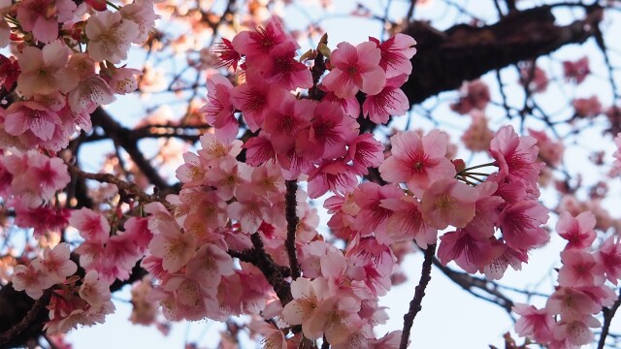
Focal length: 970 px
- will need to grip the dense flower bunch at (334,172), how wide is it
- Measured across, the dense flower bunch at (334,172) comes to 0.186 meters.
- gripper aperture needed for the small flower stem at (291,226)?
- To grasp the small flower stem at (291,226), the gripper must open about 0.005 meters.
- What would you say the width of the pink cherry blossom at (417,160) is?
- The pink cherry blossom at (417,160) has a width of 0.031 meters.
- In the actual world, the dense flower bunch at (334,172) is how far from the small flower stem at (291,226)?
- As the crow flies, the dense flower bunch at (334,172) to the small flower stem at (291,226) is 0.048 meters.
